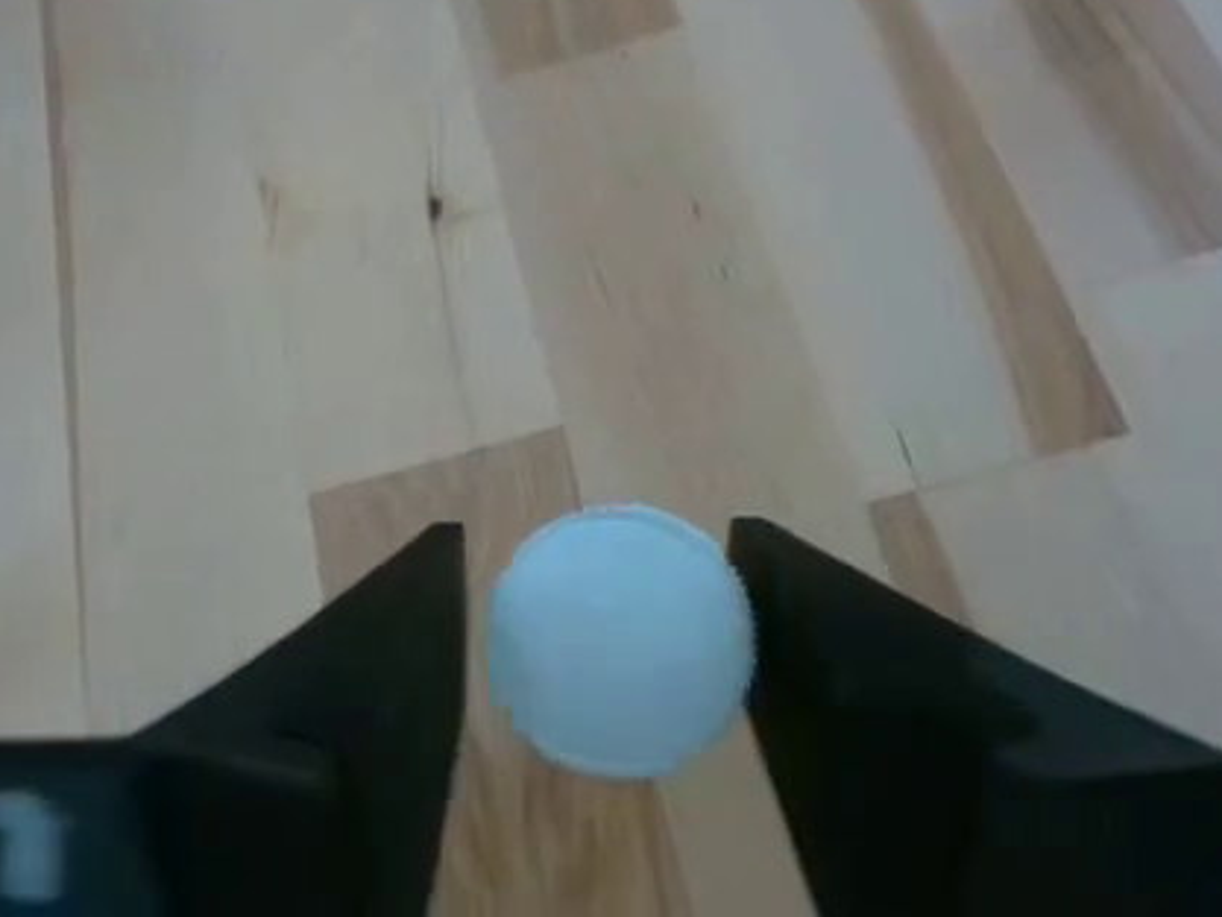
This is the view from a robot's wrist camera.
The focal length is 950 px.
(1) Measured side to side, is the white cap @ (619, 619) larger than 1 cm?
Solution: yes
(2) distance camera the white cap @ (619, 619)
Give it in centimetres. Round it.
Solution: 9
